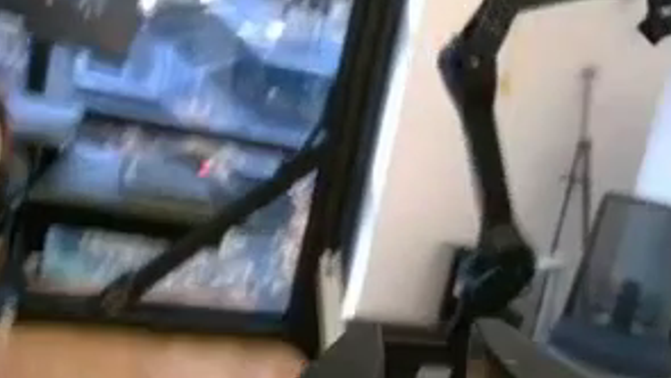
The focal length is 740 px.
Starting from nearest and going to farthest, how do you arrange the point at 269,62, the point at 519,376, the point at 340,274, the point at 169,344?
the point at 519,376 → the point at 169,344 → the point at 340,274 → the point at 269,62

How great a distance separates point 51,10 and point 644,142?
2.632m

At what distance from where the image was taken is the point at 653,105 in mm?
3085

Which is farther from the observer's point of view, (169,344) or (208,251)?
(208,251)

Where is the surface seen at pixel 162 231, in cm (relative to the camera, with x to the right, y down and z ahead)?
(-27.4, 6.8, 117.9)

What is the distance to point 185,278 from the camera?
33.39 inches

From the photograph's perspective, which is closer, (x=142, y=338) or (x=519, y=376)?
(x=519, y=376)

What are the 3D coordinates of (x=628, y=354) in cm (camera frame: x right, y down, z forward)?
(127.1, 71.4, 310.3)

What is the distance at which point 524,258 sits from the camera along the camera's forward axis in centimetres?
92.4

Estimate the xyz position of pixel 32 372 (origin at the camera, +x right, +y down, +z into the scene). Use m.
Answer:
(-0.252, 0.153, 0.614)

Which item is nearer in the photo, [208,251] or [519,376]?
[519,376]

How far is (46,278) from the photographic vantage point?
824 millimetres

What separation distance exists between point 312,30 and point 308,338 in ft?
8.503

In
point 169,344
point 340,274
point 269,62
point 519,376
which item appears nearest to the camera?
point 519,376

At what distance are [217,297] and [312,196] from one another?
0.536 ft

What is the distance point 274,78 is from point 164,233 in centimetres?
218.1

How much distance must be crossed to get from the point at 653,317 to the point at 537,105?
1056mm

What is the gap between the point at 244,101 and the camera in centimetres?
330.0

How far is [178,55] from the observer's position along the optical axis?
325.0 cm

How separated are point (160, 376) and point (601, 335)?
2.890 metres

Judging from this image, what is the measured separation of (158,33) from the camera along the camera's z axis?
322.6 cm

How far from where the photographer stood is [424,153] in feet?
10.445

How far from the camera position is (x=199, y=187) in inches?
55.44
